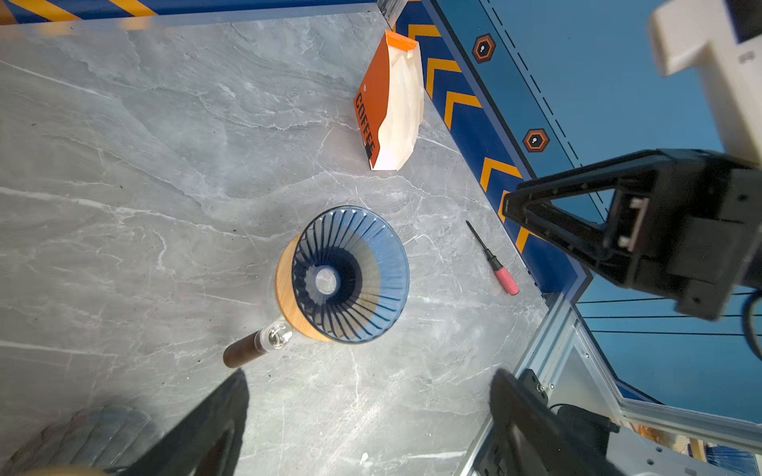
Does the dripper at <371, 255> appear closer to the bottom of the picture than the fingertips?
No.
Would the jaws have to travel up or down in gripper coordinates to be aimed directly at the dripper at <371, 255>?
In the gripper's own frame, pointing straight at the dripper at <371, 255> requires the gripper to move down.
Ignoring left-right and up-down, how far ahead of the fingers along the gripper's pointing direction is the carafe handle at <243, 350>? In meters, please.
The carafe handle at <243, 350>: 0.114 meters.
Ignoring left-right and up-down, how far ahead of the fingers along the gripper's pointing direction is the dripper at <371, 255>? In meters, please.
The dripper at <371, 255>: 0.143 meters.
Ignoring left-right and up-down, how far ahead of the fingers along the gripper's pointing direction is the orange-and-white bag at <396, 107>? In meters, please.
The orange-and-white bag at <396, 107>: 0.351 meters.
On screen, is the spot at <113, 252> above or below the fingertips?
The spot at <113, 252> appears above the fingertips in the 2D image.
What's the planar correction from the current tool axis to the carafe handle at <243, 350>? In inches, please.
The in-plane displacement from the gripper axis to the carafe handle at <243, 350> amounts to 4.5 inches to the left and 4.4 inches down.
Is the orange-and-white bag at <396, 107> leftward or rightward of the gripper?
Right, that's it.
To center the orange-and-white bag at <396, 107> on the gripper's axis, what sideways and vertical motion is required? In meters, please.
It's 0.040 meters to the right and 0.066 meters up.
